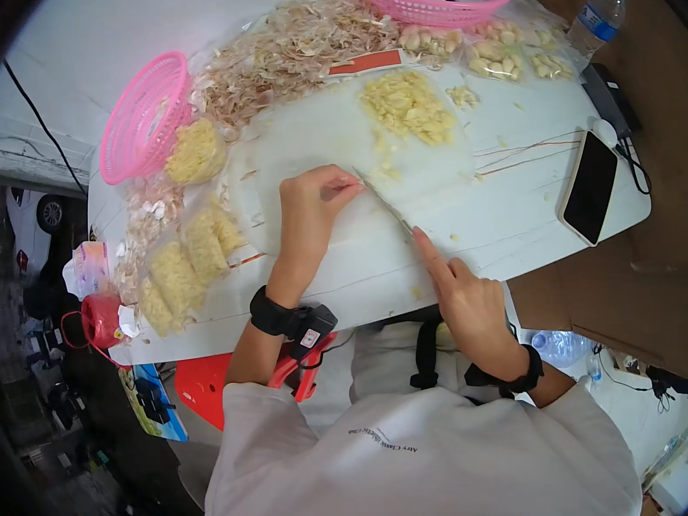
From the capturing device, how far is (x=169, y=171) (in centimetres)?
31.4

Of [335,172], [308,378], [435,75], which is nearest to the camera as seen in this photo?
[335,172]

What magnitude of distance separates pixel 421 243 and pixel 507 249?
12.2 cm

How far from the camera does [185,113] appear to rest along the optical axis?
0.332m

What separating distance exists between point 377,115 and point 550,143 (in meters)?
0.246

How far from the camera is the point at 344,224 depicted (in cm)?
32.1

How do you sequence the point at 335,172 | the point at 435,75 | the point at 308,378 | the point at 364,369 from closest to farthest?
the point at 335,172 → the point at 435,75 → the point at 364,369 → the point at 308,378

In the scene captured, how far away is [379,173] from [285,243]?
139mm

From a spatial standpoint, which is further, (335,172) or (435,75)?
(435,75)

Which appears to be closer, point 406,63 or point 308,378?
point 406,63

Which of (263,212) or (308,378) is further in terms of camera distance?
(308,378)

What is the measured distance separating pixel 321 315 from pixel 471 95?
0.342 metres

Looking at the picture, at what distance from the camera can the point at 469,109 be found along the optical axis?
284 mm

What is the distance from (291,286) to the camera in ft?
0.893

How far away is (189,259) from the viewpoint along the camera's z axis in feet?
1.079

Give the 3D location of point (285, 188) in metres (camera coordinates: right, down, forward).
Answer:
(-0.058, -0.067, 0.252)

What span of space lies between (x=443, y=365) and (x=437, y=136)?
1.011 feet

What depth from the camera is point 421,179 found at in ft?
0.977

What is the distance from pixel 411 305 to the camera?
0.995ft

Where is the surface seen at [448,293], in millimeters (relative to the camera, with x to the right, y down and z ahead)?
(95, 32, 231)

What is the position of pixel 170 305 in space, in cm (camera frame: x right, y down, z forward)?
(-25.2, 6.8, 32.4)

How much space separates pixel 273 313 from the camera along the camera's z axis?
0.915ft

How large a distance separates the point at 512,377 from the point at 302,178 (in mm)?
302
